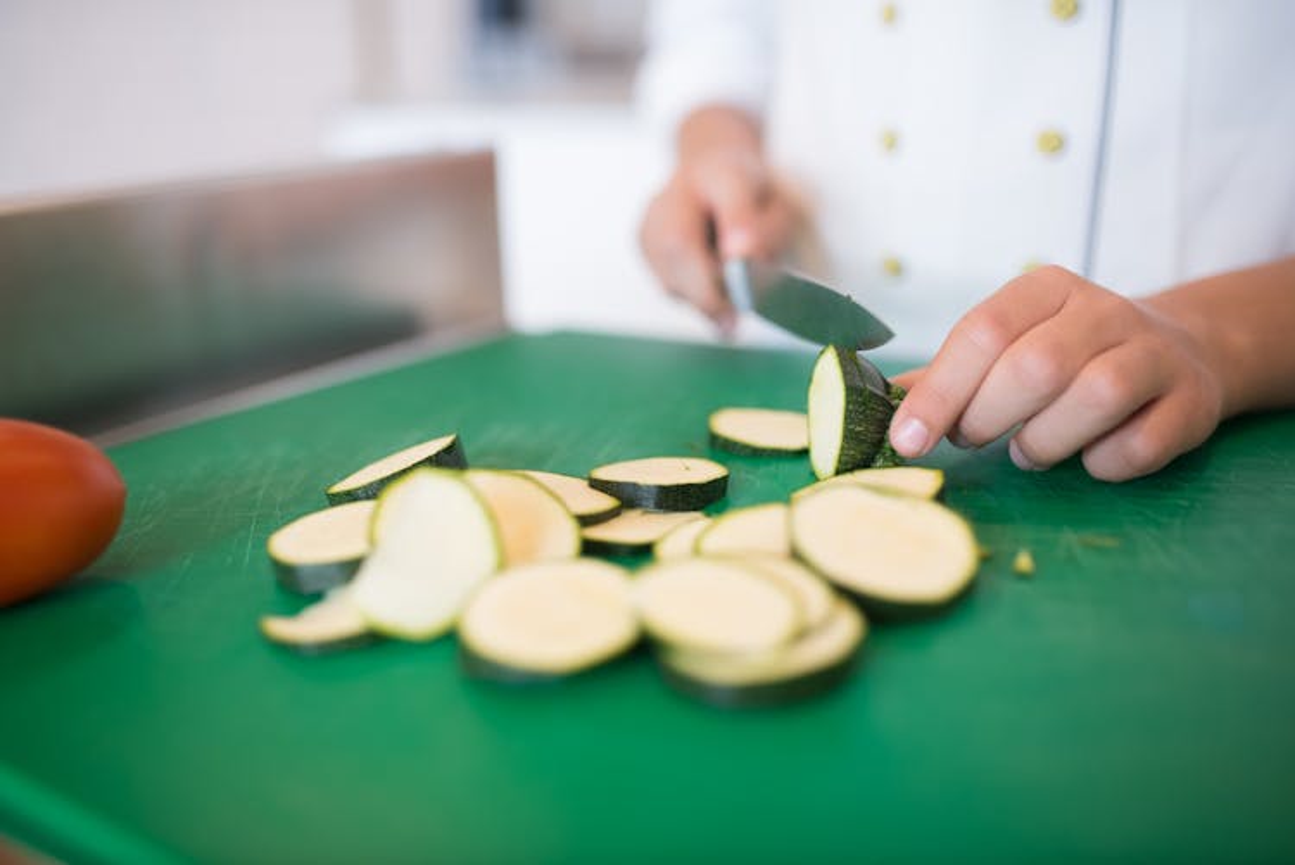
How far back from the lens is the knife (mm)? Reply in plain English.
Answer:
The knife lies at roughly 657 millimeters from the camera.
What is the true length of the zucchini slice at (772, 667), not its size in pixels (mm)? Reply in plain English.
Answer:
The physical length of the zucchini slice at (772, 667) comes to roughly 48 millimeters.
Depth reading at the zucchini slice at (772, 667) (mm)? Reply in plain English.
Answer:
The camera sees the zucchini slice at (772, 667) at a depth of 440 millimeters.
